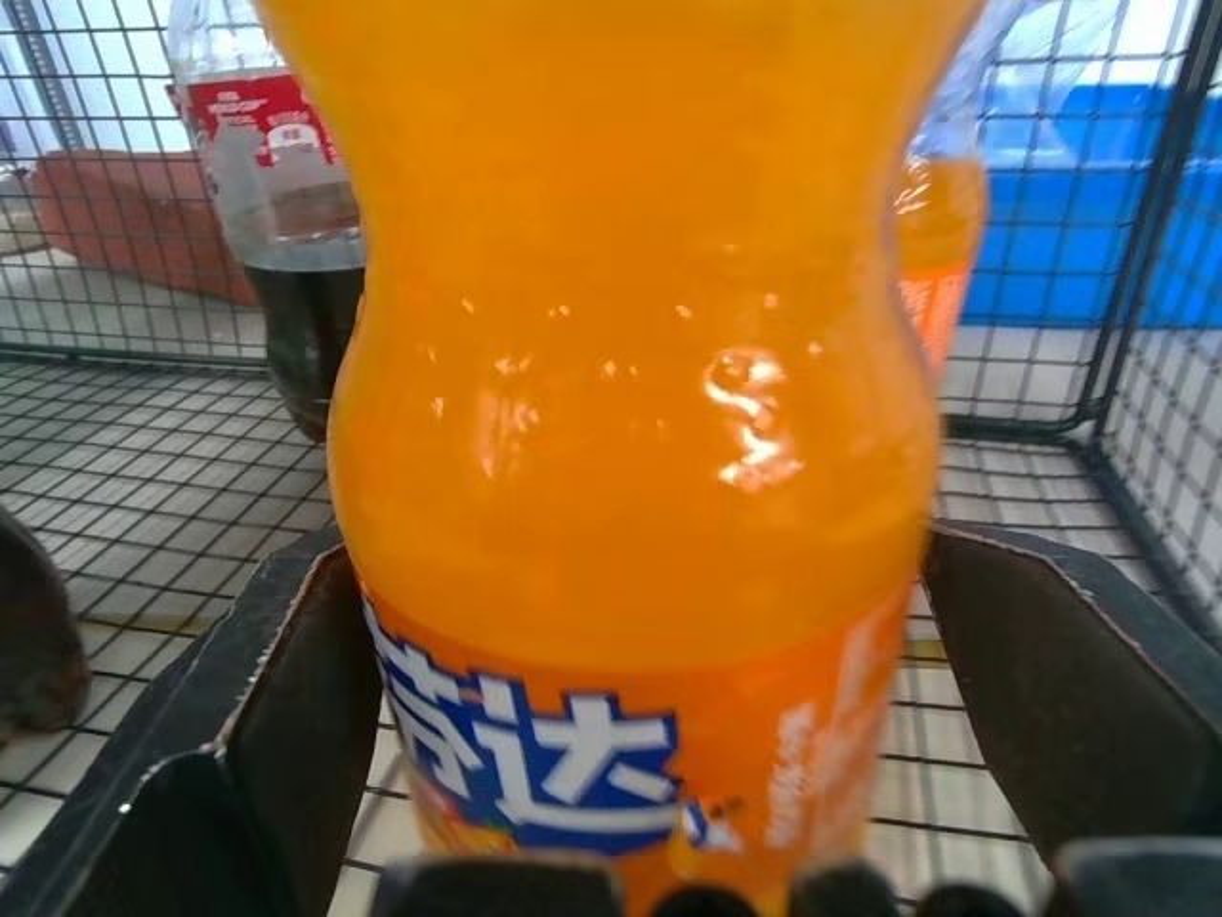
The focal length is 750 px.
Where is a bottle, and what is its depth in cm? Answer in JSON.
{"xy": [701, 658], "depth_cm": 5.8}
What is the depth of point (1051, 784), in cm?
6.9
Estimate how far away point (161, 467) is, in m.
0.23
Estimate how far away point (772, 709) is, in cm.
6.2
